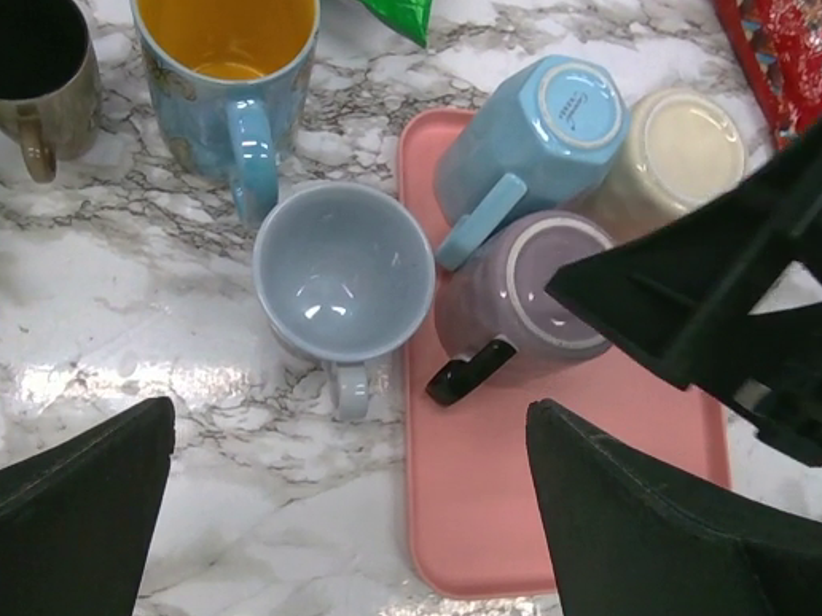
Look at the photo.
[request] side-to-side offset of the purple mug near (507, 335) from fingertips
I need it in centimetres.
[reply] Should be 7.3 cm right.
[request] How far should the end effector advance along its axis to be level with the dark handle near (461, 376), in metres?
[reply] Looks like 0.114 m.
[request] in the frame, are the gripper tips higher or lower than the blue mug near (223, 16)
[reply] In the frame, the gripper tips appear lower than the blue mug near (223, 16).
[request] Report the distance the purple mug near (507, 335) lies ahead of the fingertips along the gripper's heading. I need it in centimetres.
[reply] 12.1 cm.
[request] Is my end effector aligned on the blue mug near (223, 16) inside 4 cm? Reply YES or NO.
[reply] NO
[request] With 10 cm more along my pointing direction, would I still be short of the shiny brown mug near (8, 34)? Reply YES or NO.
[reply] YES
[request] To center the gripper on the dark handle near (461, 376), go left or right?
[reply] Hmm, right.
